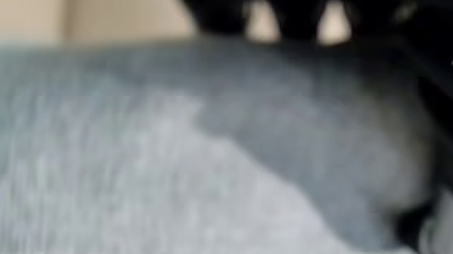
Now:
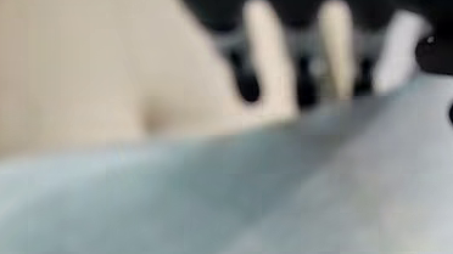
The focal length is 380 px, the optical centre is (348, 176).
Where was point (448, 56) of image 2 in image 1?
on the gripper
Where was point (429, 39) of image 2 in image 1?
on the gripper
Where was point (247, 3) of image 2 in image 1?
on the gripper
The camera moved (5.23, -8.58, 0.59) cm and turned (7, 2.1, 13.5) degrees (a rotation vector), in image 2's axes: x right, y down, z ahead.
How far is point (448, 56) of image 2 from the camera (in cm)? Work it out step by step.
In image 1: it moves with the camera, so can't triangulate
Estimated depth ≈ 6.5 cm
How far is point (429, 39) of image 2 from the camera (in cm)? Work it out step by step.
In image 1: it moves with the camera, so can't triangulate
Estimated depth ≈ 7.1 cm
